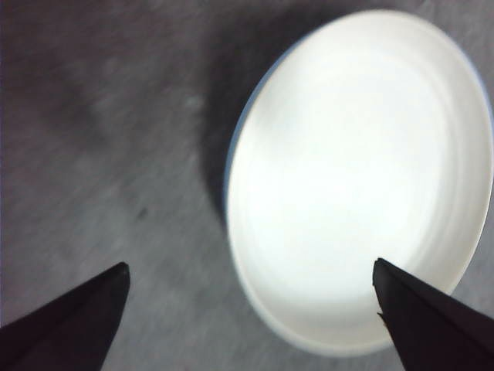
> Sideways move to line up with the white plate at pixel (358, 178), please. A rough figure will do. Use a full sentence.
I need to move sideways to line up with the white plate at pixel (358, 178), and the move is 68 millimetres to the right.
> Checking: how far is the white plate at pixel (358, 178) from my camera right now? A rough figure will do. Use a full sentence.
The estimated depth of the white plate at pixel (358, 178) from the camera is 229 millimetres.
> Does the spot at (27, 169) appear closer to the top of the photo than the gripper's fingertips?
Yes.
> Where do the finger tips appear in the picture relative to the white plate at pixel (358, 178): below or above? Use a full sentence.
The finger tips appear below the white plate at pixel (358, 178) in the picture.
